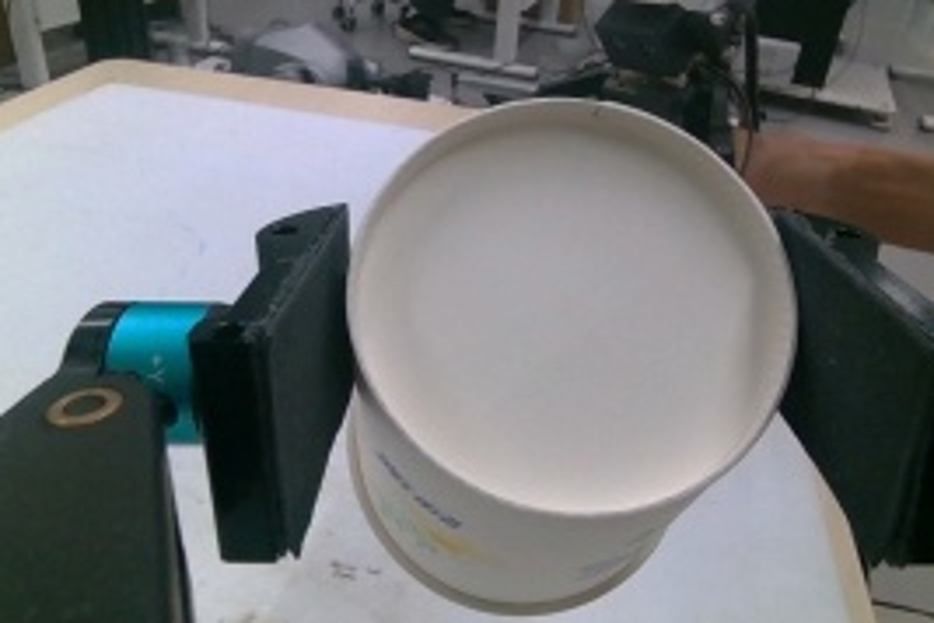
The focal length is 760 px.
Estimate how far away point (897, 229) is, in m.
0.39
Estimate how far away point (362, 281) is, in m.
0.09
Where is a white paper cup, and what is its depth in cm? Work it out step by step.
Location: (568, 295)
Opposite edges: (358, 356), (788, 356)
Apparent size = 788 - 358 = 430 px
Real size ~ 5.1 cm
Distance from the camera = focal length * real size / apparent size = 760 * 5.1 / 430 = 9.0 cm
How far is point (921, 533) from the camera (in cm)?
7.4
